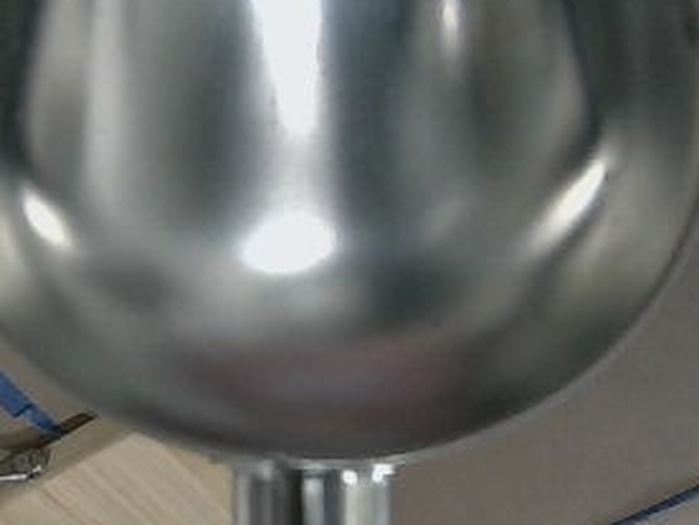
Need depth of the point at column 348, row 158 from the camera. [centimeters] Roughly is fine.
That's 9 centimeters.
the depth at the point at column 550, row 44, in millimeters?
The camera is 92 millimeters from the point at column 550, row 44.
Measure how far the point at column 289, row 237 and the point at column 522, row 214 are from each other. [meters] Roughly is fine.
About 0.02 meters.
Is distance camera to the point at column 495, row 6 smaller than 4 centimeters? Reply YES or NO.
NO
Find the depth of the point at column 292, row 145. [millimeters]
Estimated at 86 millimeters.
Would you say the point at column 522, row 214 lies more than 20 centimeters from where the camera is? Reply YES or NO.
NO
